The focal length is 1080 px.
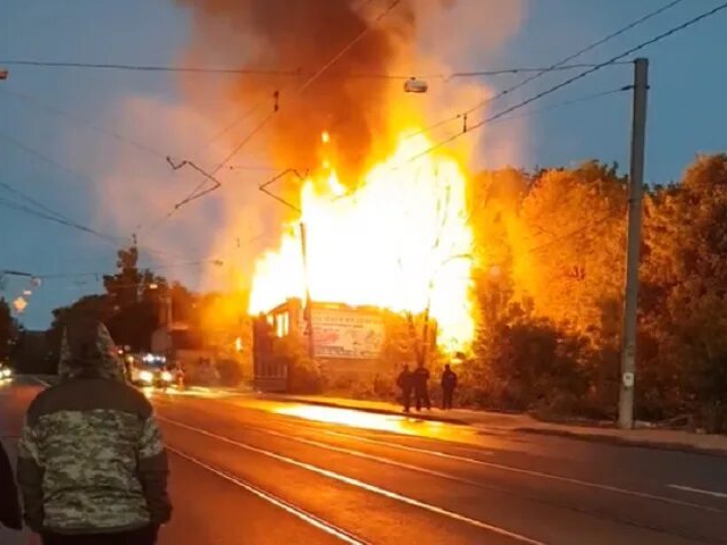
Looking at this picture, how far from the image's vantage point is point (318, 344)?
58.5 metres

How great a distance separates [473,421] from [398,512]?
20.0m

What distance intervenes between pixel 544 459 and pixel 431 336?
101 feet

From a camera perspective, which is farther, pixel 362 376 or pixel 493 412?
pixel 362 376

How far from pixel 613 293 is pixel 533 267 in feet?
48.8

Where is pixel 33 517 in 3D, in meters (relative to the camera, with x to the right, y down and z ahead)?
(-1.35, 1.00, 4.44)

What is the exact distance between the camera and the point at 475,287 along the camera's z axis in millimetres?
48414

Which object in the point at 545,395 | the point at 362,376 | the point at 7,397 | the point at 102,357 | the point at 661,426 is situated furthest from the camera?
the point at 362,376

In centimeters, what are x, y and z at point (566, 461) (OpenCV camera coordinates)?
(339, 316, 1807)

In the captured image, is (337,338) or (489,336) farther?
(337,338)

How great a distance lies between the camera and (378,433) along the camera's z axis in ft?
82.0

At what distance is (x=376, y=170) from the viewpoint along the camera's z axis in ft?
163

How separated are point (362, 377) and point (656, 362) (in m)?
24.6

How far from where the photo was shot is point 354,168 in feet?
164

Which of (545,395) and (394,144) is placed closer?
(545,395)

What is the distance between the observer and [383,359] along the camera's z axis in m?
57.9

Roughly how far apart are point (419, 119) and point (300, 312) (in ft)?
57.7

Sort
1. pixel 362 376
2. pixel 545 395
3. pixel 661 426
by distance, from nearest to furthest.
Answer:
pixel 661 426, pixel 545 395, pixel 362 376

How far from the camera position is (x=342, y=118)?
47.0m

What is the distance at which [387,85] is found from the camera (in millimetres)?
45866

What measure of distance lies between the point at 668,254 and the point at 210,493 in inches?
939

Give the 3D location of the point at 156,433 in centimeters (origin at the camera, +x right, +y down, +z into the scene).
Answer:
(-86, 67, 451)

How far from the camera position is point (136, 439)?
445 cm
